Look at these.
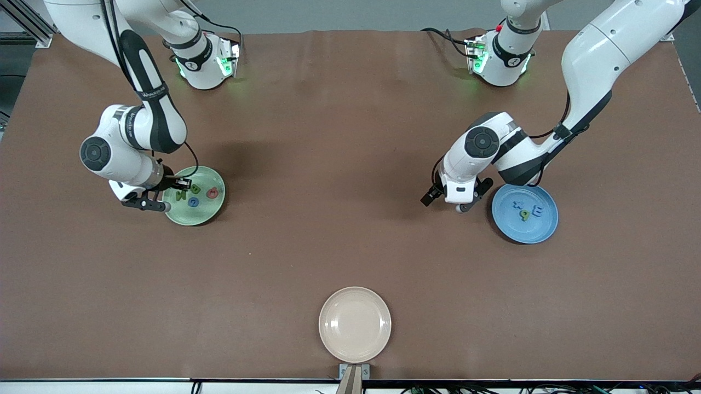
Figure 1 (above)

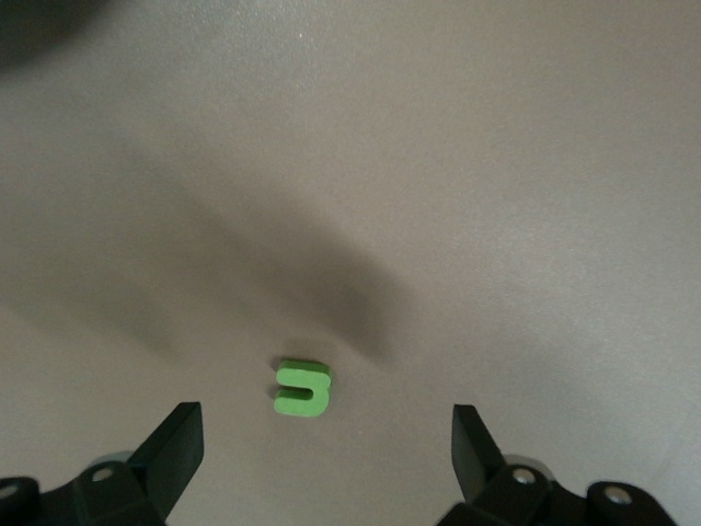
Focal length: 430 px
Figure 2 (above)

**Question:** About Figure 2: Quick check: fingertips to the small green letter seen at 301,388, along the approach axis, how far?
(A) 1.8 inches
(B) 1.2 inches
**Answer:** B

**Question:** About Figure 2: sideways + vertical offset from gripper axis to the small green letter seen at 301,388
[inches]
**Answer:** 0.5 inches to the left and 0.2 inches up

